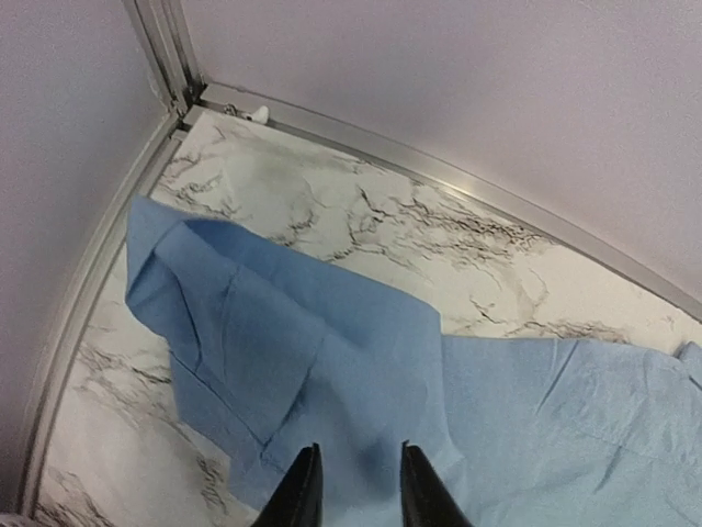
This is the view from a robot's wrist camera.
What's the depth of the spot at (229,125) in this frame in centimeters? -> about 27.2 cm
Is the sleeve seen at (252,340) more distant from the camera than 31 cm? Reply YES or NO. -> NO
Q: distance between the spot at (271,343) and the sleeve seen at (252,340) in centimeters? -> about 1.0 cm
Is it the case that the spot at (330,260) is closer to the camera than the spot at (514,43)? Reply YES or NO. -> NO
The spot at (482,469) is how far from the camera in centimeters? -> about 21.8 cm
What distance separates the spot at (385,82) from the camera in centimeters? -> about 24.2 cm
Find the distance between the spot at (271,343) and the camera. Measure in centimeters. -> about 18.2 cm
How far does the camera sit from the spot at (643,203) in centimeters? -> about 23.2 cm
